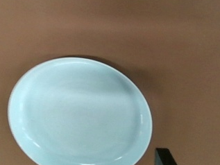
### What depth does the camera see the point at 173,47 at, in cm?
31.4 centimetres.

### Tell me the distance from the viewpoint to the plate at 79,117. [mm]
364 millimetres.

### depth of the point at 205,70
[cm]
32.3 centimetres.

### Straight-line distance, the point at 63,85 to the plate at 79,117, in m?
0.050 metres.

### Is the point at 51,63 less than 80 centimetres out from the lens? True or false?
True.

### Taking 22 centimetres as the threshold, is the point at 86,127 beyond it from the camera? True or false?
True.

